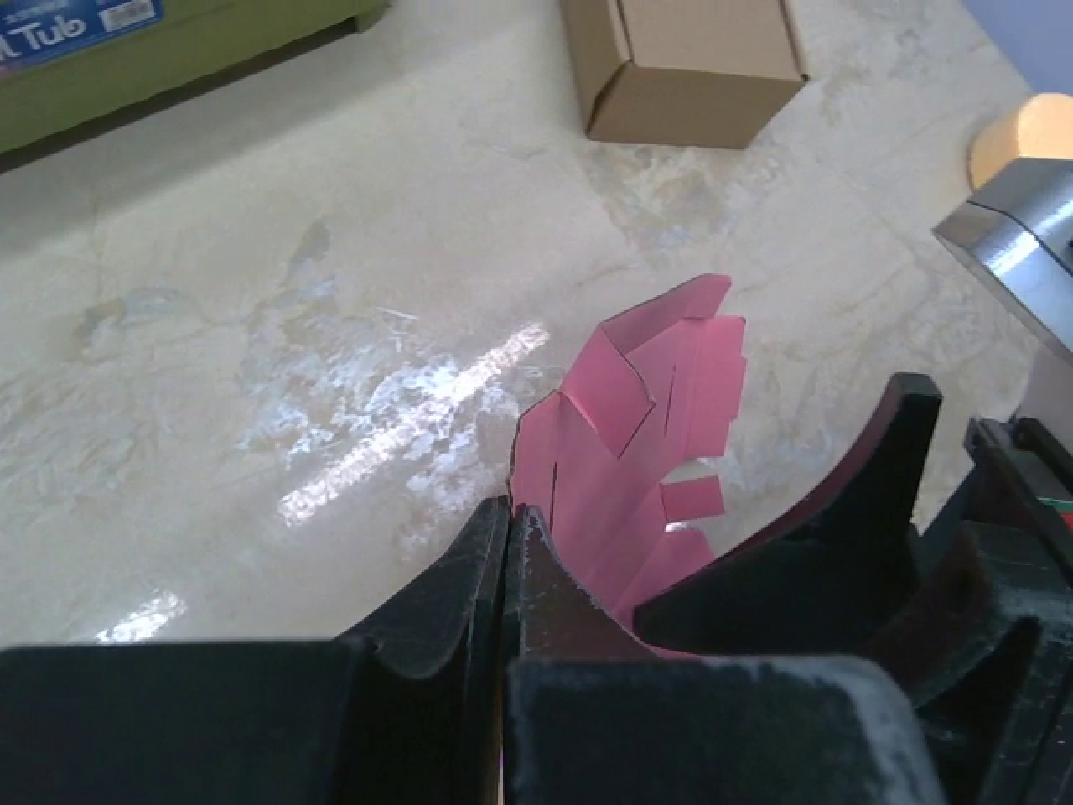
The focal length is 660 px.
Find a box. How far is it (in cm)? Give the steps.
Location: (668, 71)
Opposite edges: (575, 74), (805, 74)
Apparent span = 805 - 575 = 230 px
Real span ≈ 12.6 cm
Depth = focal length · real span / apparent span = 660 · 12.6 / 230 = 36.2 cm
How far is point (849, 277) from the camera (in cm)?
41.0
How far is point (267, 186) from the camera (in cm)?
31.6
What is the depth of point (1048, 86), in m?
0.544
